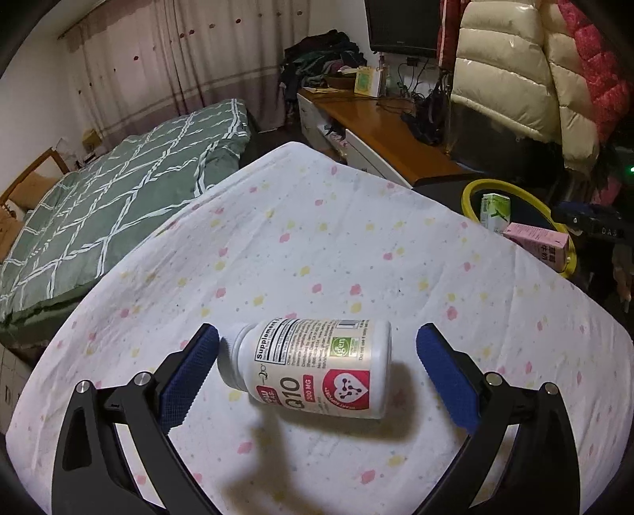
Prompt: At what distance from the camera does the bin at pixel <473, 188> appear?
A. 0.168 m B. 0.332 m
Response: B. 0.332 m

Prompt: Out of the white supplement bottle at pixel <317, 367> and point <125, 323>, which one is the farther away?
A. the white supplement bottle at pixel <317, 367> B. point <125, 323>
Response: B. point <125, 323>

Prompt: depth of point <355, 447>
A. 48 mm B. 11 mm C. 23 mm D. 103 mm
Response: D. 103 mm

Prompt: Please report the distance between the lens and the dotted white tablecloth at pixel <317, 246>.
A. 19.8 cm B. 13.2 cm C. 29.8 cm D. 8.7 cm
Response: A. 19.8 cm

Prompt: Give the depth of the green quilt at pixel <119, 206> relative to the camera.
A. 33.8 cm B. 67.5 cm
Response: B. 67.5 cm

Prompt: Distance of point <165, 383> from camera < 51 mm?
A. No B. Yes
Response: A. No

